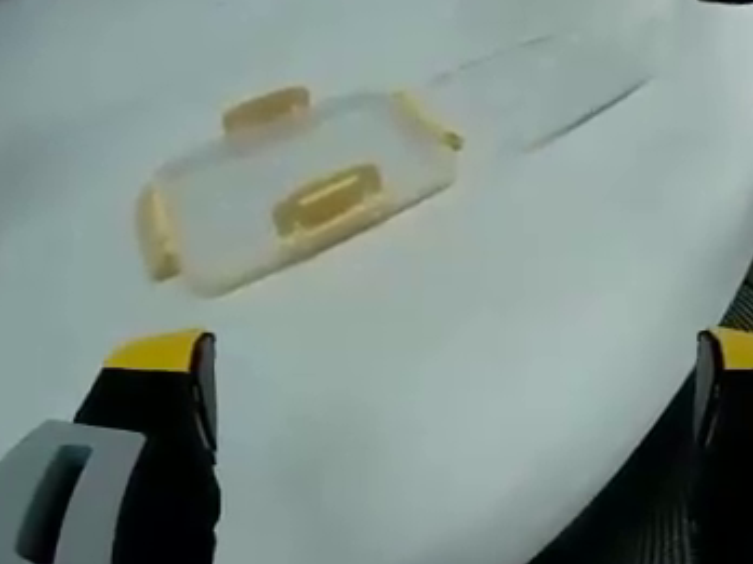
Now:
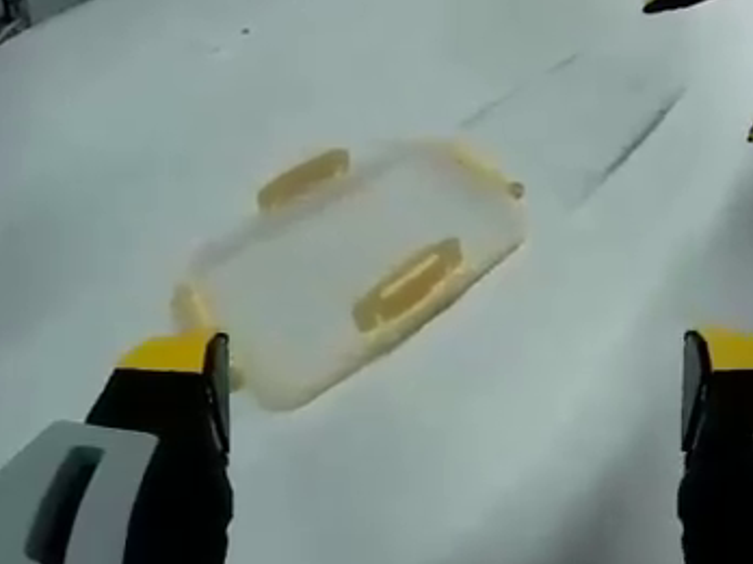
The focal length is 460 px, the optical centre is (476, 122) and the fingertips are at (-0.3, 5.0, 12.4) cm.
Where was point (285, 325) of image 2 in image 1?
[224, 228]
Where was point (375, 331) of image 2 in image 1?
[293, 237]
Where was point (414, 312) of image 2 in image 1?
[332, 226]
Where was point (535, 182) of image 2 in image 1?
[476, 138]
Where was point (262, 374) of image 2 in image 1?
[196, 266]
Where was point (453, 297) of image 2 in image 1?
[372, 220]
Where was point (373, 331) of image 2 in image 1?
[291, 237]
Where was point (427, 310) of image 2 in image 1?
[347, 227]
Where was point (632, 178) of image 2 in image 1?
[579, 146]
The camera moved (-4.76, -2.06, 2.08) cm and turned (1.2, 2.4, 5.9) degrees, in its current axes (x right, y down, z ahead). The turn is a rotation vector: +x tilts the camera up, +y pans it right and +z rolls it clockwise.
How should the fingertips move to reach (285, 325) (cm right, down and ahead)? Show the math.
Same point in image 1: (224, 228)
Lens distortion: too large to triangulate
Depth by eye ≈ 19.3 cm
Right of the camera ≈ -9.2 cm
Down from the camera ≈ 9.8 cm
From the fingertips = (right, down, depth) - fingertips = (-9.2, 9.8, 19.3) - (-0.3, 5.0, 12.4) = (-8.9, 4.8, 6.9) cm
Between the fingers? no
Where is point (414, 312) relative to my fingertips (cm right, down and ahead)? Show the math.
Same point in image 1: (332, 226)
Lens distortion: small
Corrected for the turn = (332, 226) rotated by (-1.2, -2.4, -5.9) degrees = (322, 253)
Parallax in x = 322 - 414 = -92 px
Pixels from centre = 322 - 476 = -154 px
Depth = (focal length × move right - pixels from centre × move ahead) / parallax = (460 × (-4.76) - (-154) × 2.08) / (-92) = (-2189.6 - (-320.32)) / (-92) = -1869.28 / (-92) = 20.3 cm
Right of the camera ≈ -2.9 cm
Down from the camera ≈ 9.0 cm
From the fingertips = (right, down, depth) - fingertips = (-2.9, 9.0, 20.3) - (-0.3, 5.0, 12.4) = (-2.6, 4.0, 7.9) cm
Between the fingers? no
